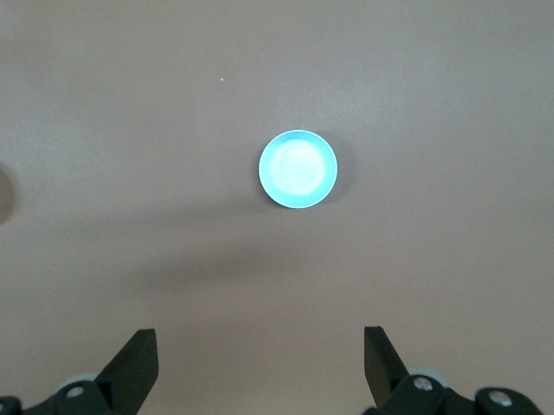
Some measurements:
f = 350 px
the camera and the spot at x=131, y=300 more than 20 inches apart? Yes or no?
Yes.
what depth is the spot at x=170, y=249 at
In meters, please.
About 0.611 meters.
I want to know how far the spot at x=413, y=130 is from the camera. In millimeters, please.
About 561 millimeters.
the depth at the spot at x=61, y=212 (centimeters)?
About 60.8 centimeters.
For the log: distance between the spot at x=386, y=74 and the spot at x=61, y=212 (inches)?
About 23.2 inches.
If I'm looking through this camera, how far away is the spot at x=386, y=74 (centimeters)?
About 54.8 centimeters.
